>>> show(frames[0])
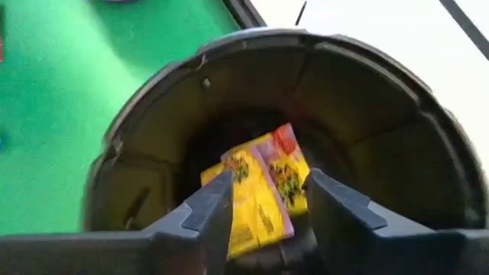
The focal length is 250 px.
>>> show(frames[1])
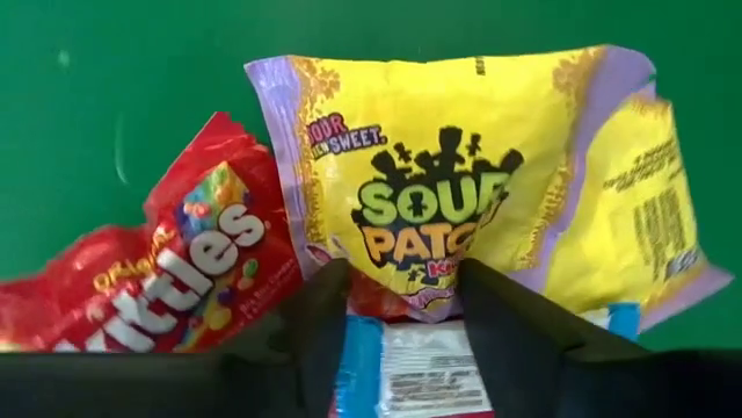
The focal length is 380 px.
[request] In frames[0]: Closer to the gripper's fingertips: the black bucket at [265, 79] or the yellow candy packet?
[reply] black bucket
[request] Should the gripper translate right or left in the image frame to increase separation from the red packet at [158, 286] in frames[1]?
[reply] right
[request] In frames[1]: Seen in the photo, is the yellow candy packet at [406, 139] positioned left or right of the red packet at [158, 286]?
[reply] right
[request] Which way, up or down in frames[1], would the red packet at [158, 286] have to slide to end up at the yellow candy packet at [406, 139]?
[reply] up
